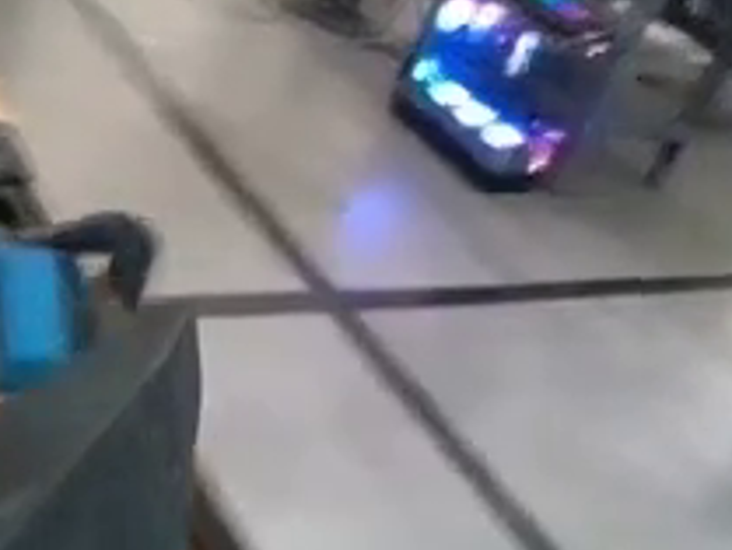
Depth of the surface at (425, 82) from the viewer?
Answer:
3327 millimeters
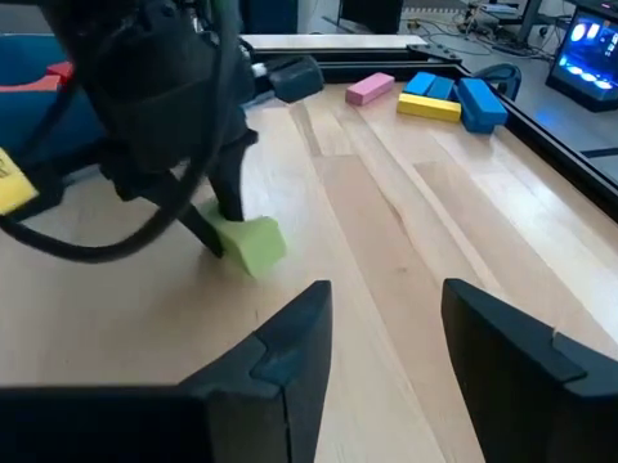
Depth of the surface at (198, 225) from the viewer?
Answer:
260 millimeters
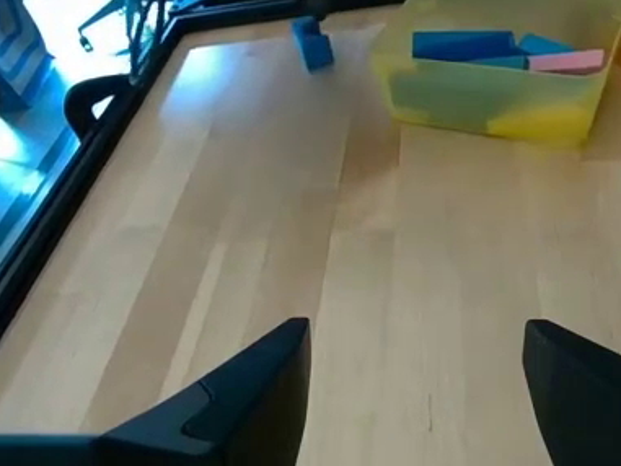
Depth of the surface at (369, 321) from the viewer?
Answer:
330 millimeters
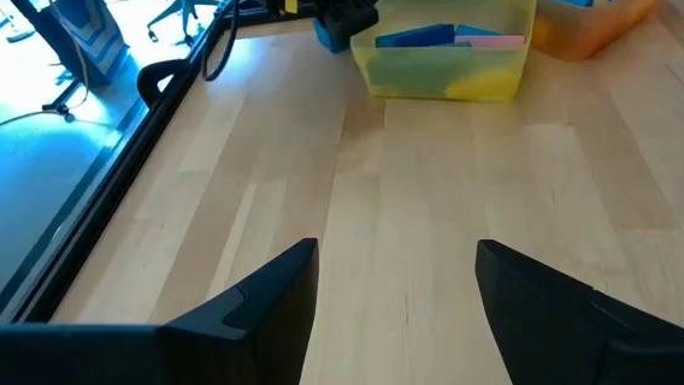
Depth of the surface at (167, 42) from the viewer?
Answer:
2811 millimeters
